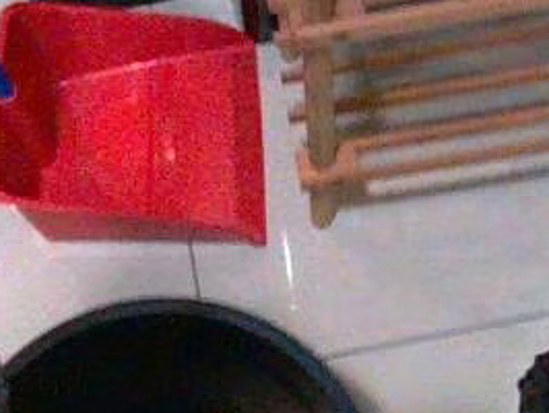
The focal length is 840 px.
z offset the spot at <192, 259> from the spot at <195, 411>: 0.112 metres
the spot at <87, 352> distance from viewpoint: 0.515 metres
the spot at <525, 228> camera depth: 0.736 metres
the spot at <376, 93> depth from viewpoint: 0.785 metres
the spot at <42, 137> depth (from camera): 0.821 metres
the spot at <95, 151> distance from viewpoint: 0.821 metres
